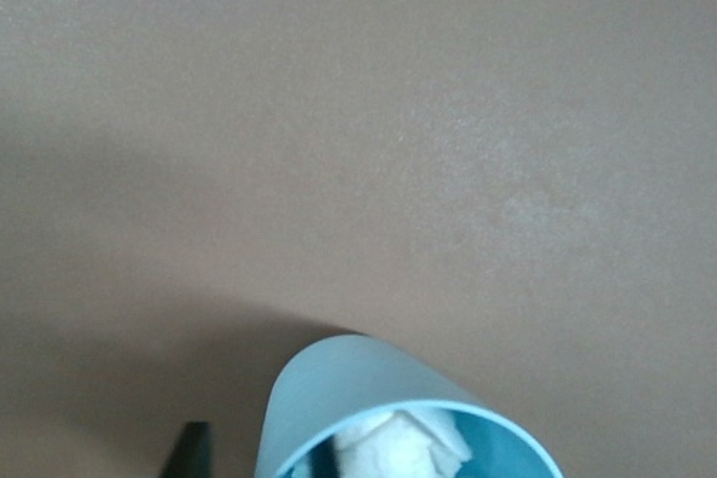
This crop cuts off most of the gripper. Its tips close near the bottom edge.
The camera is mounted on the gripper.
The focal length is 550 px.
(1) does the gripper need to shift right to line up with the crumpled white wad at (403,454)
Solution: yes
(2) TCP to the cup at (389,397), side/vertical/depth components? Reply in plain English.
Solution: 33 millimeters to the right, 35 millimeters up and 31 millimeters back from the fingertips.
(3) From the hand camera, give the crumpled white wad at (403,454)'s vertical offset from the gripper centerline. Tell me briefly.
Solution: Target offset 7 millimeters up.
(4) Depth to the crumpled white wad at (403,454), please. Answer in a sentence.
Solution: It's about 164 millimeters away.
